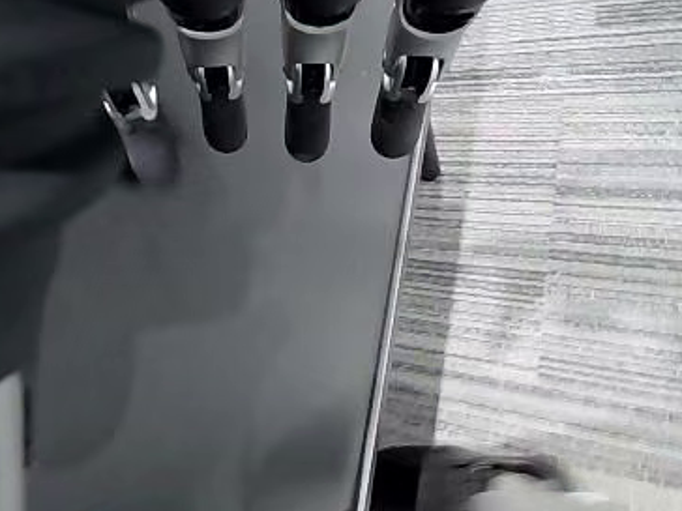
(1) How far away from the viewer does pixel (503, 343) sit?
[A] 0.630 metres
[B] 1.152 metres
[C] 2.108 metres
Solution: [A]
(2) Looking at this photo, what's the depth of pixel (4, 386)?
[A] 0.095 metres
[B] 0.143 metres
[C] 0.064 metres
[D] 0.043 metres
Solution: [C]
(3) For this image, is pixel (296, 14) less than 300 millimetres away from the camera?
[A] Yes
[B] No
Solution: [A]
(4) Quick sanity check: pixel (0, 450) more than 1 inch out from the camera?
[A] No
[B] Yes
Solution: [B]
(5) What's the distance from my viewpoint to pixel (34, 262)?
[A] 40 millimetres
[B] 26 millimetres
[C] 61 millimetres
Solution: [C]
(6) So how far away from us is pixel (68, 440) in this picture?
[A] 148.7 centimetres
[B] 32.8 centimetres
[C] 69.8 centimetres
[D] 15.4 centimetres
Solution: [D]
